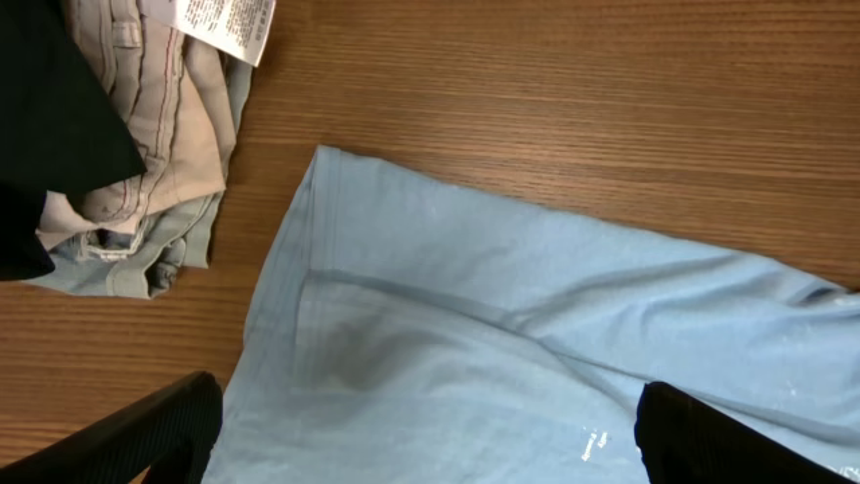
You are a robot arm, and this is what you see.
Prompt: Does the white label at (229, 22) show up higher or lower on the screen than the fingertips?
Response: higher

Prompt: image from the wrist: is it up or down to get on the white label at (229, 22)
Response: up

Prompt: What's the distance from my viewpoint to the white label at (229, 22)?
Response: 23.1 cm

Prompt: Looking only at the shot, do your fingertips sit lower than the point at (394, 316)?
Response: yes

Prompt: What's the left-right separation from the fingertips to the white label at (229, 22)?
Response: 10.8 cm left

